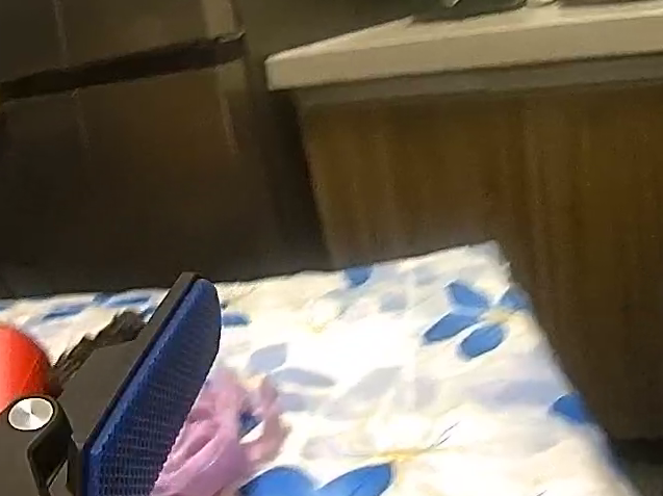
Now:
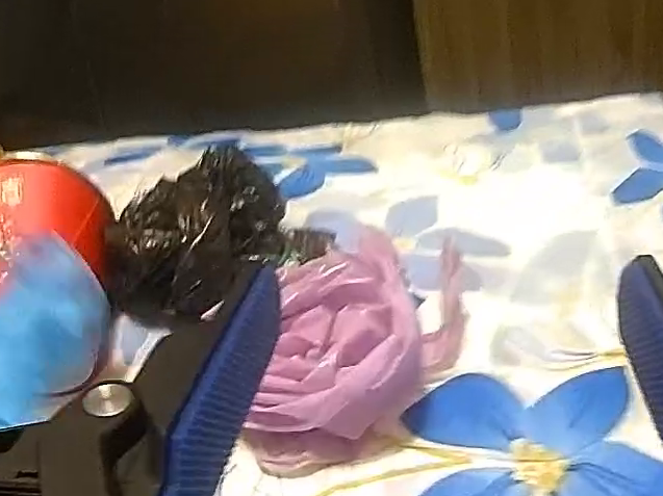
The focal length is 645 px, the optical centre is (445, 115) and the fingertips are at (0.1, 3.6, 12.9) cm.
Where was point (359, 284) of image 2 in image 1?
[201, 408]
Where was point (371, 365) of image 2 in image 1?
[201, 456]
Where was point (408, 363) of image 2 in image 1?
[230, 457]
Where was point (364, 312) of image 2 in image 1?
[203, 425]
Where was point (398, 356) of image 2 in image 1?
[218, 452]
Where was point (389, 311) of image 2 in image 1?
[217, 425]
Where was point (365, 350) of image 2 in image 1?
[199, 448]
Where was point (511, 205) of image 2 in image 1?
[343, 348]
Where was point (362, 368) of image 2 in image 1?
[196, 458]
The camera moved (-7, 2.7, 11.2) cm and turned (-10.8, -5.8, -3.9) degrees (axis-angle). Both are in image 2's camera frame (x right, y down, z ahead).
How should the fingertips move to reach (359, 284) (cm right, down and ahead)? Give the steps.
Match in image 1: (201, 408)
Lens distortion: too large to triangulate
Estimated depth ≈ 19.8 cm
Right of the camera ≈ -2.7 cm
Down from the camera ≈ 5.4 cm
From the fingertips = (right, down, depth) - fingertips = (-2.7, 5.4, 19.8) - (0.1, 3.6, 12.9) = (-2.8, 1.8, 6.9) cm
Between the fingers? no
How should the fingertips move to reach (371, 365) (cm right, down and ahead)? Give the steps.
Match in image 1: (201, 456)
Lens distortion: too large to triangulate
Estimated depth ≈ 17.0 cm
Right of the camera ≈ -2.1 cm
Down from the camera ≈ 7.0 cm
From the fingertips = (right, down, depth) - fingertips = (-2.1, 7.0, 17.0) - (0.1, 3.6, 12.9) = (-2.2, 3.4, 4.1) cm
Between the fingers? no
